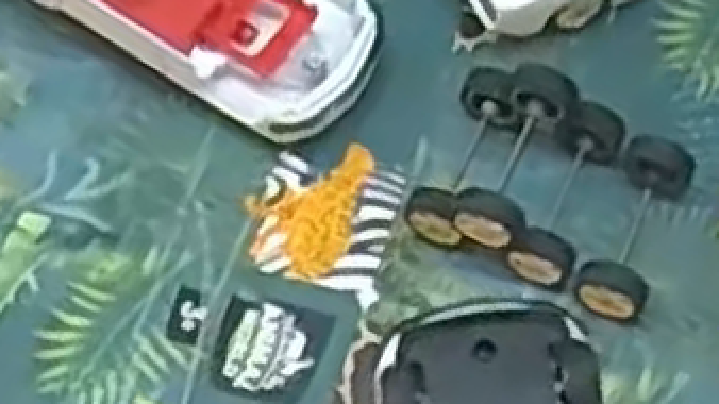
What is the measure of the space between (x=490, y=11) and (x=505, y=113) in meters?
0.031

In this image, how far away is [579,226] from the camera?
1.371 feet

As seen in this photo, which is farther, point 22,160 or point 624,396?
point 22,160

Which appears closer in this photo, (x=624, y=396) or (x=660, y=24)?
(x=624, y=396)

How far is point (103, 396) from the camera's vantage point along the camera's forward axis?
1.330 ft

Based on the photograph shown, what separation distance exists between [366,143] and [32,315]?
0.344 ft

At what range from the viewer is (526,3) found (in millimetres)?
434

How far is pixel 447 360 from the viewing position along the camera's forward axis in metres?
0.347

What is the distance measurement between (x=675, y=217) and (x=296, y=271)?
10.9 cm

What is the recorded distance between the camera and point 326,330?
16.21 inches

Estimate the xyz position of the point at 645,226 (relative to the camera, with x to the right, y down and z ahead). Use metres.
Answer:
(0.081, 0.007, 0.419)

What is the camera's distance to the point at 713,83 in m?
0.441

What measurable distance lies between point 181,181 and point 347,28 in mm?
65

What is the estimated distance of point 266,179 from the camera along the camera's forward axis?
43.4 centimetres

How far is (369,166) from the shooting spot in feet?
1.430

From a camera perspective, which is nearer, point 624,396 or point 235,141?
point 624,396

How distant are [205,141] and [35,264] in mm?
59

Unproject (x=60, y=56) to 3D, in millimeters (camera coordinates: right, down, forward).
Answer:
(-89, -44, 458)

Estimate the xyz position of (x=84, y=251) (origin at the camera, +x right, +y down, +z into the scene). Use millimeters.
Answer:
(-76, 14, 427)

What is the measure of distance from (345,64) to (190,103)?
48mm

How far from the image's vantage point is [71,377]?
0.409 m
